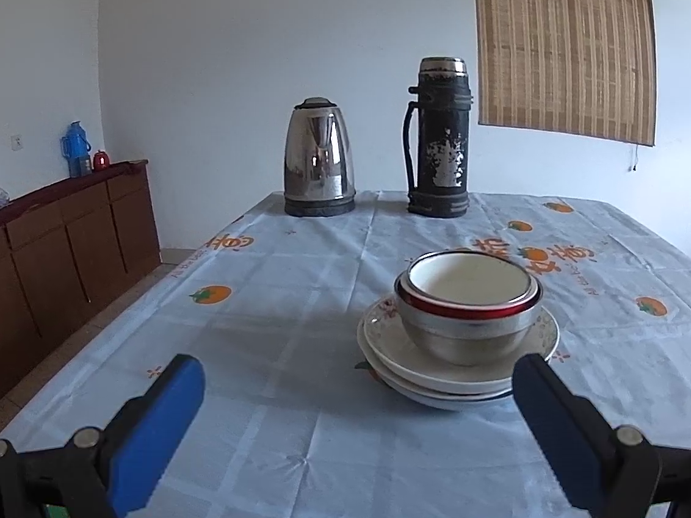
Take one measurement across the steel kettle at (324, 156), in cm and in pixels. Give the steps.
Actual size: about 14.6 cm
Edges: (284, 157), (351, 156)
Size in pixels = sqrt((351 - 284)^2 + (157 - 156)^2) = 67 px
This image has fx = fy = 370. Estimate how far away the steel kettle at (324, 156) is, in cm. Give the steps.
Depth = focal length * actual size / size in pixels = 370 * 14.6 / 67 = 80.6 cm
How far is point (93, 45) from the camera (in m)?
1.948
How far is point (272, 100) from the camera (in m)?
2.003
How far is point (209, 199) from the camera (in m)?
2.311
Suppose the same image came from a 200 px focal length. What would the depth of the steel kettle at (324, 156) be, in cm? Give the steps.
Depth = focal length * actual size / size in pixels = 200 * 14.6 / 67 = 43.6 cm
